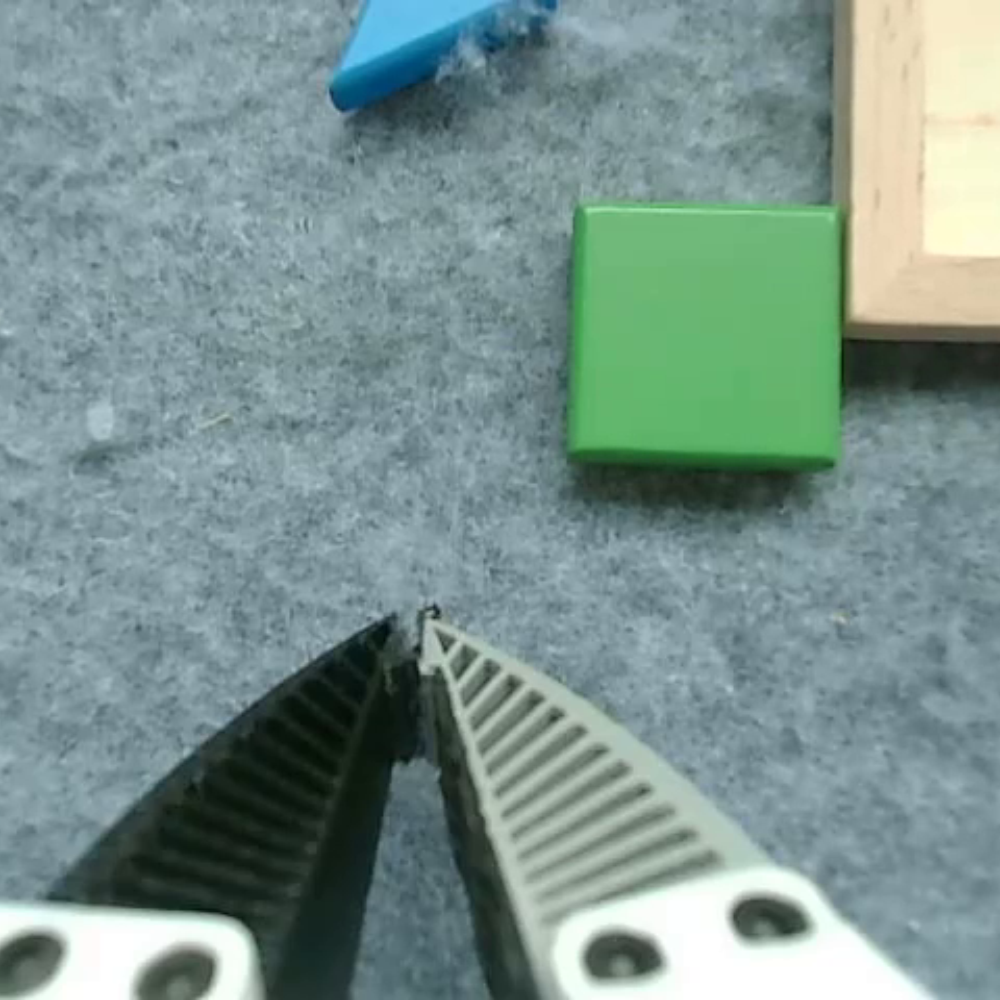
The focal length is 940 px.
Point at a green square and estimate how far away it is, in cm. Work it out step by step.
Location: (705, 365)
Endpoints: (572, 335), (841, 339)
Apparent size = sqrt((841 - 572)^2 + (339 - 335)^2) = 269 px
Physical size ≈ 3.5 cm
Distance from the camera = focal length * physical size / apparent size = 940 * 3.5 / 269 = 12.2 cm
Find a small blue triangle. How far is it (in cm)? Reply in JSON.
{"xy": [405, 40], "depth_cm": 13.0}
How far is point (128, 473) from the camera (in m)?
0.139
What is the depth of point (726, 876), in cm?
7.7
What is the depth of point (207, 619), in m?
0.137
